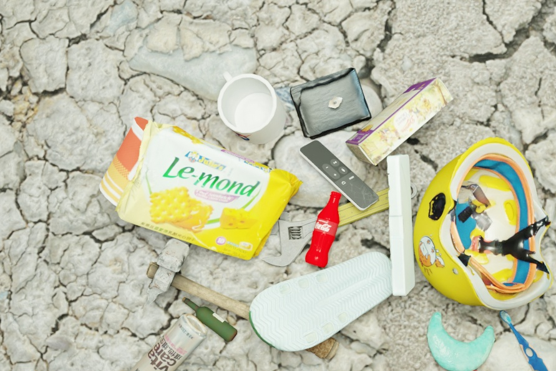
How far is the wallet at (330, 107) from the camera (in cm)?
93.2
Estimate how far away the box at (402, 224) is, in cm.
84.3
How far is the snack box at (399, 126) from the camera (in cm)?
86.0
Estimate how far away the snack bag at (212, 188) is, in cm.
86.0
